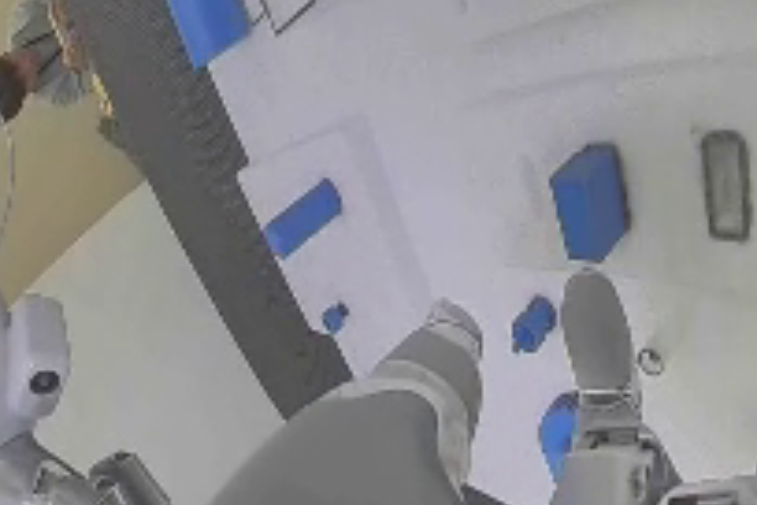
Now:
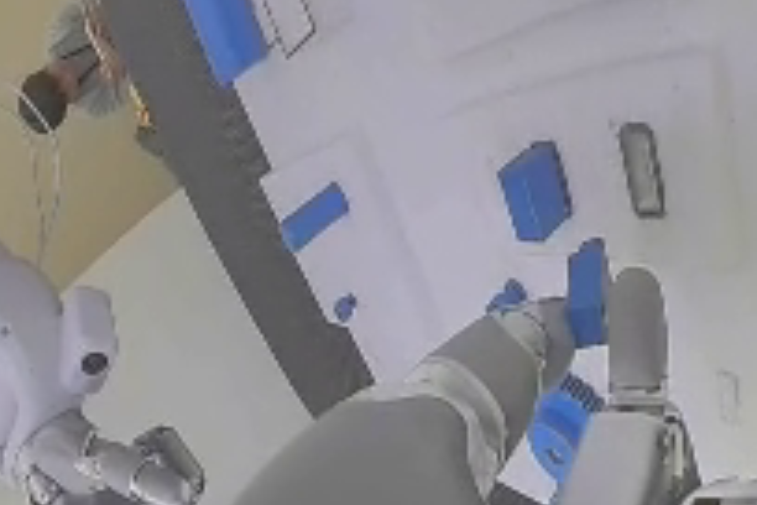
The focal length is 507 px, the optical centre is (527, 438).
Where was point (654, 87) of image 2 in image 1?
[752, 92]
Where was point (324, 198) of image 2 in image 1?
[315, 197]
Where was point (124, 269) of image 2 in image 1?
[82, 271]
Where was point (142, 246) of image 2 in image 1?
[106, 245]
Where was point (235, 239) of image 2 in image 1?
[206, 239]
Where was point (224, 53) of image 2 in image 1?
[199, 33]
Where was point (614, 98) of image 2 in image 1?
[698, 100]
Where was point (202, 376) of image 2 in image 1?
[169, 380]
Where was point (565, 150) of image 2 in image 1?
[629, 156]
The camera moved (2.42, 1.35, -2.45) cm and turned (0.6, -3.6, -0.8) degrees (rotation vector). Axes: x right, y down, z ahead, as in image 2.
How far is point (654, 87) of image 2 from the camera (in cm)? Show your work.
In image 1: (752, 92)
Lens distortion: too large to triangulate
Depth ≈ 12.0 cm
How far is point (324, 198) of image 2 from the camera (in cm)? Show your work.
In image 1: (315, 197)
Lens distortion: too large to triangulate
Depth ≈ 23.8 cm
